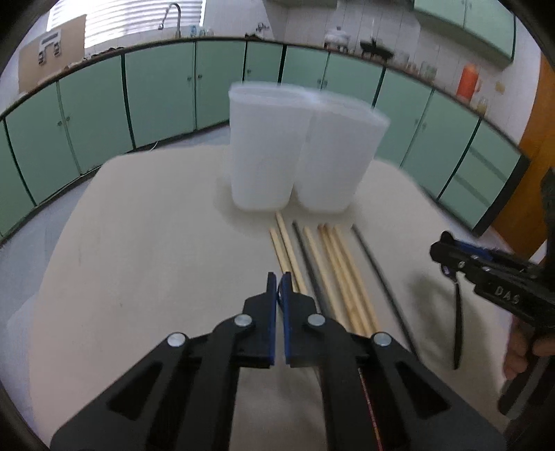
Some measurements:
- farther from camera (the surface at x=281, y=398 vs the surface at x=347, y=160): the surface at x=347, y=160
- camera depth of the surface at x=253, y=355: 6.0cm
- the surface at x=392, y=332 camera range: 14.5cm
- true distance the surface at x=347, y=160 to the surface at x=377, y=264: 10.6cm
